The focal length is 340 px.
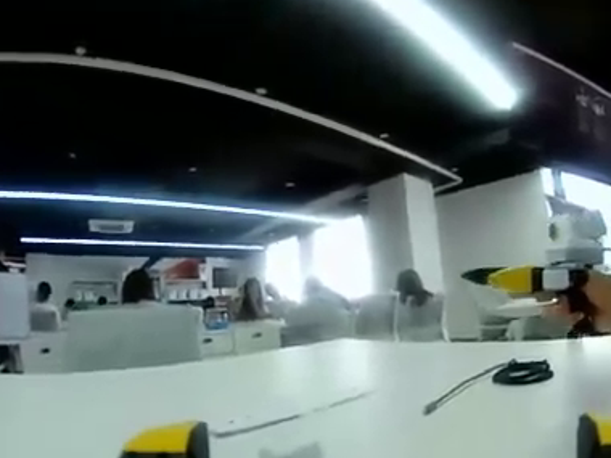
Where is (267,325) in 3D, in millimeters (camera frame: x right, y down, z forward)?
(-314, 738, 2574)

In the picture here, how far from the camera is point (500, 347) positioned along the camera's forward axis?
2.221 ft

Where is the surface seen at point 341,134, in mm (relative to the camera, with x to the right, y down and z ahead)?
(389, -1118, 3879)

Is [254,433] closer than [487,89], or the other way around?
[254,433]

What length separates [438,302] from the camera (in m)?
2.820

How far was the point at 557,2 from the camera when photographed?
160.8 cm

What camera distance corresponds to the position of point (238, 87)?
2.940 metres

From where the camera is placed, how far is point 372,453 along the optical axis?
27.2cm

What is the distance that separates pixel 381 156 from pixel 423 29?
2.351m

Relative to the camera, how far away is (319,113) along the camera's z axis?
11.383 ft

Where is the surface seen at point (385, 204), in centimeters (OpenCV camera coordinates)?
(114.2, -35.7, 481.3)

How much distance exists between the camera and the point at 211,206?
17.876ft

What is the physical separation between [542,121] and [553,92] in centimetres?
11.9

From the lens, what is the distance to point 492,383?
1.385ft

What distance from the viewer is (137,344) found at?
95.4 centimetres

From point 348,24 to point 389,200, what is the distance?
285.7cm

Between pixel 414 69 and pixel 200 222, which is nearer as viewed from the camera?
pixel 414 69

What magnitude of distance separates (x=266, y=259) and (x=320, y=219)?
139.9 centimetres

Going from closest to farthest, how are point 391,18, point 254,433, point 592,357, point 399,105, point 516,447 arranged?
point 516,447, point 254,433, point 592,357, point 391,18, point 399,105

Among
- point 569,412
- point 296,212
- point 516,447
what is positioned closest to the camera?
point 516,447

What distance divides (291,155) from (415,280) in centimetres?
235.5

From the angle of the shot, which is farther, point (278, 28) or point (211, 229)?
point (211, 229)

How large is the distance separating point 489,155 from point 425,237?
5.006 ft
